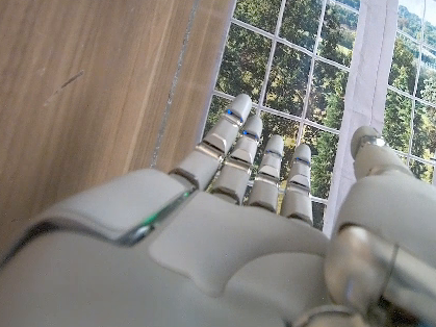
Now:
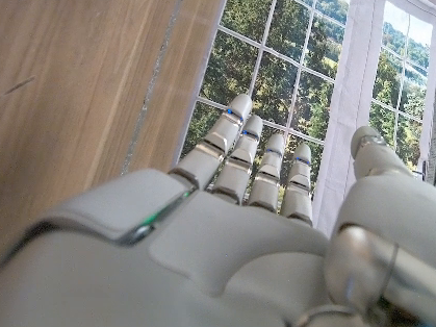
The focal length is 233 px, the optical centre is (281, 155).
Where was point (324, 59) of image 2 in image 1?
[338, 47]
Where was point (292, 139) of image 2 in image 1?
[308, 129]
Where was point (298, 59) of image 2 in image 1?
[311, 49]
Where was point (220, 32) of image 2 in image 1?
[233, 25]
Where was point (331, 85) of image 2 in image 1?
[346, 74]
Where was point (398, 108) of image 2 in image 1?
[414, 95]
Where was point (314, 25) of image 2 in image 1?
[327, 13]
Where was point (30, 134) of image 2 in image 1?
[80, 126]
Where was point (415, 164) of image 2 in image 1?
[433, 151]
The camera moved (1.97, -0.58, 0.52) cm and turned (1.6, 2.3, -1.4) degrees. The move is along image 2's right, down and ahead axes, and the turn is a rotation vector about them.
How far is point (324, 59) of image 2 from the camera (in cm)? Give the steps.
In image 1: (338, 47)
Lens distortion: small, but non-square pixels can throw off triangulation
Depth by eye ≈ 76.0 cm
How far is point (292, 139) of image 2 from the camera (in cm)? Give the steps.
In image 1: (308, 129)
Lens distortion: small
Corrected for the turn = (308, 129) rotated by (-1.6, -2.3, 1.4) degrees = (299, 136)
Disparity in x = 299 - 292 = 7 px, too small to triangulate
Depth by eye ≈ 69.1 cm
